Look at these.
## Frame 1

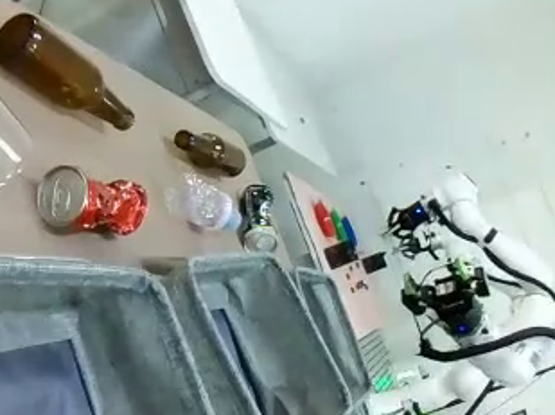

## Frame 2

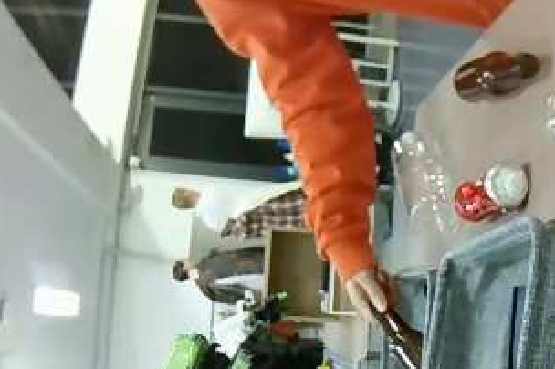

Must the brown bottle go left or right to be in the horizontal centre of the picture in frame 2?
Left.

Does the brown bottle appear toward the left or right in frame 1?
Left.

